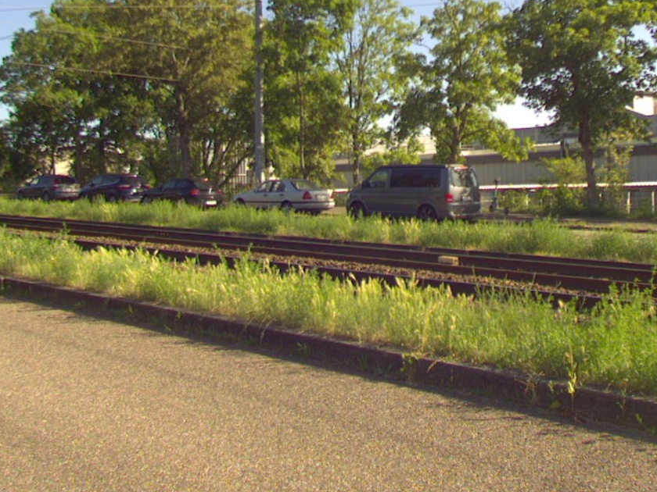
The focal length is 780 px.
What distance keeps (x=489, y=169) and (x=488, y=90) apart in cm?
3101

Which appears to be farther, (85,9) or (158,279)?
(85,9)

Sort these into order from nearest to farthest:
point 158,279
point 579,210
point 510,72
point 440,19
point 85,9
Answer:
point 158,279 → point 579,210 → point 510,72 → point 440,19 → point 85,9

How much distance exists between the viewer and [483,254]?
14161mm

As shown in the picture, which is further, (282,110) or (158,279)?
(282,110)

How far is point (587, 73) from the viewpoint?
25428 millimetres

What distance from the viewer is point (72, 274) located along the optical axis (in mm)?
9249

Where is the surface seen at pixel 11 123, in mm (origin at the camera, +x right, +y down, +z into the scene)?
(-26189, -9913, 65199)

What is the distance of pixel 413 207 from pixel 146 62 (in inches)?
1005

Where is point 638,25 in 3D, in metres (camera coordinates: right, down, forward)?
(10.07, -6.92, 24.30)

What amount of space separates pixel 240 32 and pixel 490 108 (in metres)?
16.3

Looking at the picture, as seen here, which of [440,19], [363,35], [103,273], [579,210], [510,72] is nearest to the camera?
[103,273]

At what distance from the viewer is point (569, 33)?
23.1m

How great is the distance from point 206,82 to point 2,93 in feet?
46.6

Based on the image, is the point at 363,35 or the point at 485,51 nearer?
the point at 485,51

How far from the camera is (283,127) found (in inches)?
1782

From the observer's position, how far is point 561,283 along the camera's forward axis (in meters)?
10.7

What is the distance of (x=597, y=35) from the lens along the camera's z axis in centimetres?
2404

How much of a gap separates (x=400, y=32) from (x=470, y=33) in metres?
6.80

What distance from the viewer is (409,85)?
38863 millimetres

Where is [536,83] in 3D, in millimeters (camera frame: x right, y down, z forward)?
(7067, -5353, 25761)

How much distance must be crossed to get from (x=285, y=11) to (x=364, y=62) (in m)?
7.24

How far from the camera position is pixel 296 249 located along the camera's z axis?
16348mm
